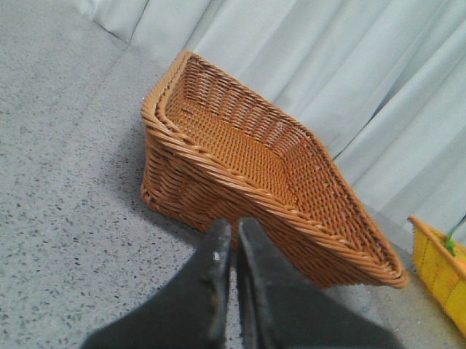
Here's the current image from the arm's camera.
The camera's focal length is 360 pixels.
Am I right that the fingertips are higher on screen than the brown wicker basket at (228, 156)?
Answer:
No.
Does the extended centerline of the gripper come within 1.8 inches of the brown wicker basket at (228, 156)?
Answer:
No.
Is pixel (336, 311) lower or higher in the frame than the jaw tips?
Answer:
Lower.
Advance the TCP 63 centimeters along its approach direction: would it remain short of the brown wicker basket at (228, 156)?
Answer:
No.
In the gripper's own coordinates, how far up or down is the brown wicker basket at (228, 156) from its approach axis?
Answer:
Down: 2.9 inches.
